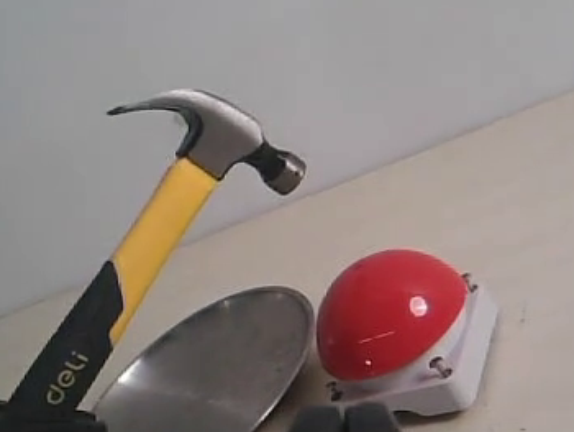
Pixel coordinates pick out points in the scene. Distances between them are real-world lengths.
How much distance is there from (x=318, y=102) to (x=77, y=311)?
0.383 metres

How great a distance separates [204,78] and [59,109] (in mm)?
166

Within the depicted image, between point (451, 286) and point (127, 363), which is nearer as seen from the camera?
point (451, 286)

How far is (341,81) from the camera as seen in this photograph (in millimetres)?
716

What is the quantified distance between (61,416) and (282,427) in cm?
14.9

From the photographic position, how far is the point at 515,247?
518 millimetres

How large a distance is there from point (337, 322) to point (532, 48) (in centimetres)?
33.1

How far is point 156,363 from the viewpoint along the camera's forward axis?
0.644m

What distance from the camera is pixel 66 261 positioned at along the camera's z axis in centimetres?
95.7

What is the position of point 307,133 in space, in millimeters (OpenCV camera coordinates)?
(19, -77, 758)

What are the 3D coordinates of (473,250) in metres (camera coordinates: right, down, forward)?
(0.127, 0.023, 0.543)

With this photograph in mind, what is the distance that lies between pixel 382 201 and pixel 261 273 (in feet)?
0.405

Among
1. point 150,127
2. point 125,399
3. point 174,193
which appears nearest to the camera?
point 174,193

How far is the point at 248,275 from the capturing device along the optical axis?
28.35 inches

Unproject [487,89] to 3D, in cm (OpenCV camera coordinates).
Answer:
(17.0, -10.7, 68.1)

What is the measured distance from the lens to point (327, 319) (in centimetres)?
45.2

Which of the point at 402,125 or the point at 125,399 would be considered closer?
the point at 125,399

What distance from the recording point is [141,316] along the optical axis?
2.546 feet

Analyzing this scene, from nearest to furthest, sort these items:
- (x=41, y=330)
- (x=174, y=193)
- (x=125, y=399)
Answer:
(x=174, y=193) < (x=125, y=399) < (x=41, y=330)

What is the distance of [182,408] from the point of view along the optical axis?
0.590 m

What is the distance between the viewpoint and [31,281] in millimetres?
995

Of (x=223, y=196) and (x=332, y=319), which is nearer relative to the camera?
(x=332, y=319)

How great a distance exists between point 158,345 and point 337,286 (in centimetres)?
25.1
